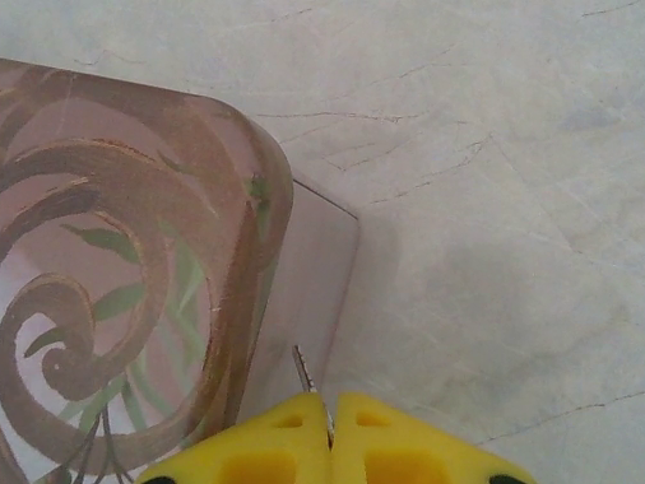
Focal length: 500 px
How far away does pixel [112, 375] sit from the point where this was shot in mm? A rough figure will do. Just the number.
78

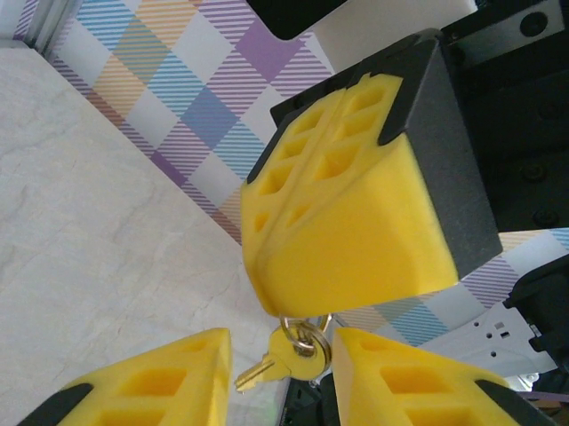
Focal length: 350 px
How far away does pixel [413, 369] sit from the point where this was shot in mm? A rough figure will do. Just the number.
70

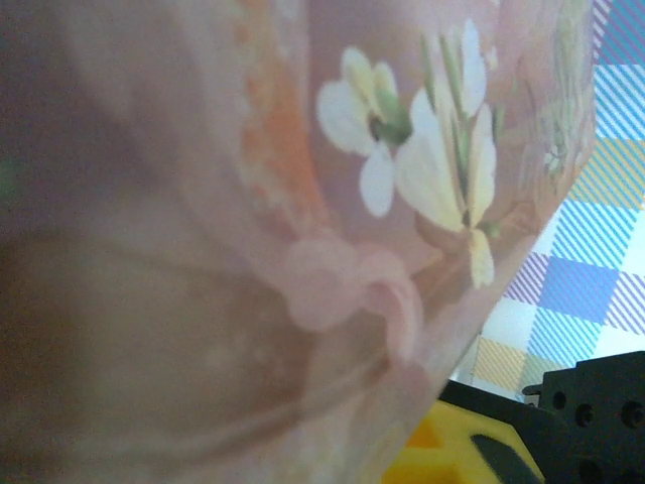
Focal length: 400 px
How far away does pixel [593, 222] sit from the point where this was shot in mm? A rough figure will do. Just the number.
550

